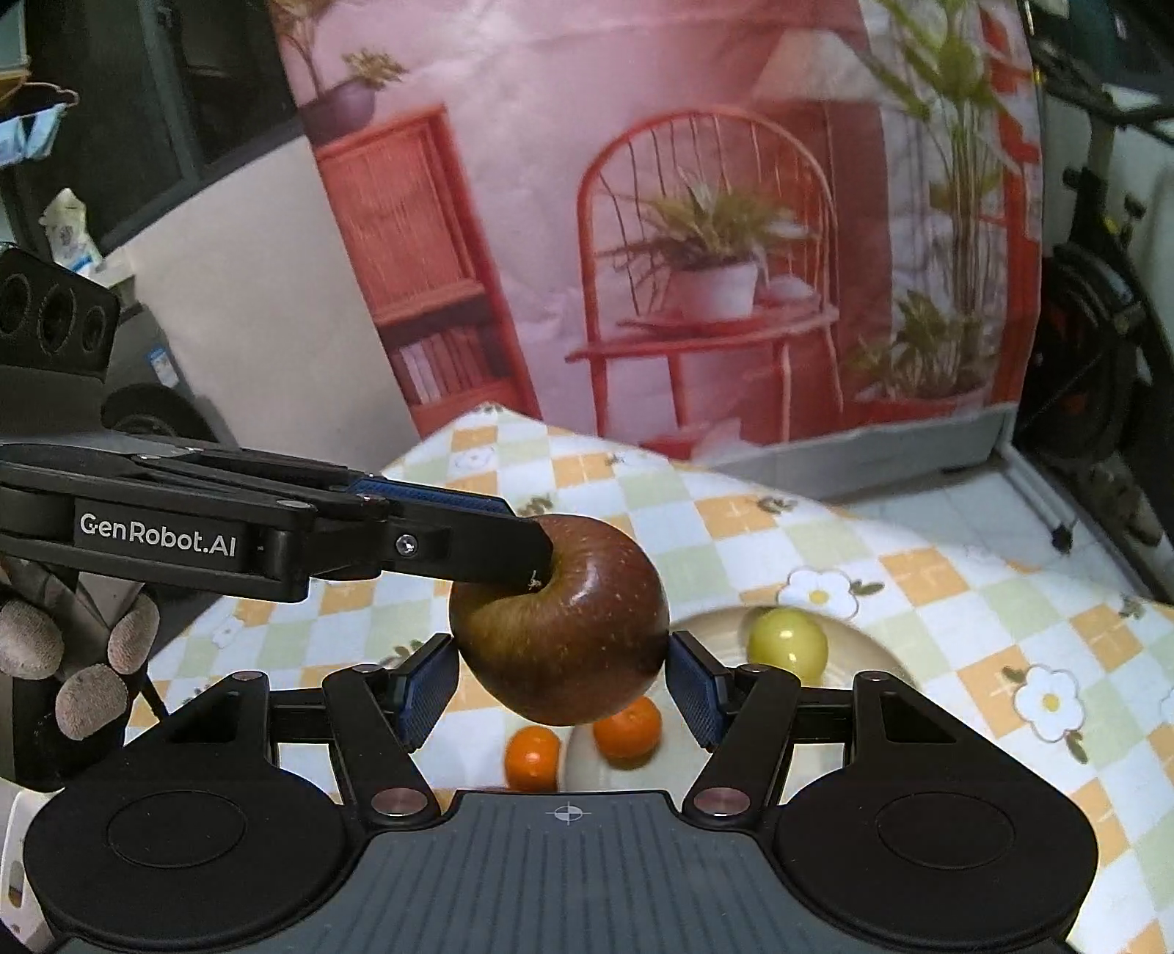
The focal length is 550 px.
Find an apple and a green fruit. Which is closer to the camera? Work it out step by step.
Apple: at (561, 617), depth: about 12.4 cm
Green fruit: at (787, 644), depth: about 26.6 cm
Comparison: 12.4 < 26.6
Closer to the camera: apple
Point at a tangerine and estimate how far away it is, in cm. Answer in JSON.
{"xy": [627, 727], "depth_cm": 26.8}
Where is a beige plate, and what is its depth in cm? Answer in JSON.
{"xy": [874, 654], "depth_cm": 26.6}
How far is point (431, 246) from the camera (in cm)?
71.7
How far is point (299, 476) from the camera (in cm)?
16.6
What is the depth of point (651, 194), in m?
0.681
